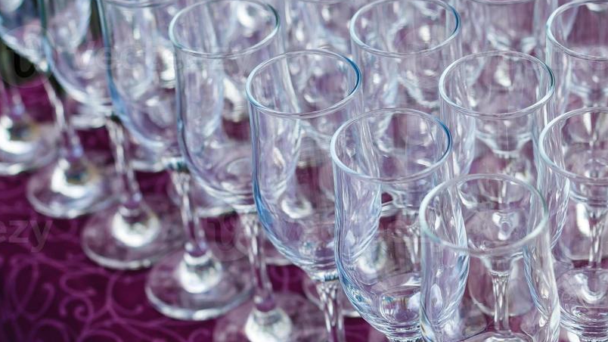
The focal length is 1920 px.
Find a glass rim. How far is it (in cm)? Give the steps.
Position in the image: (494, 250)
Edge pixels: (417, 212), (547, 219)
Span in the image = √((547 − 417)² + (219 − 212)²) = 130 px
Real span ≈ 5.6 cm
Distance from the camera = focal length × real span / span in the image = 1920 × 5.6 / 130 = 82.7 cm
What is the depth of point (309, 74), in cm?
99.4
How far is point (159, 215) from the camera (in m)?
1.198
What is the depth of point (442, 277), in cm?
84.1
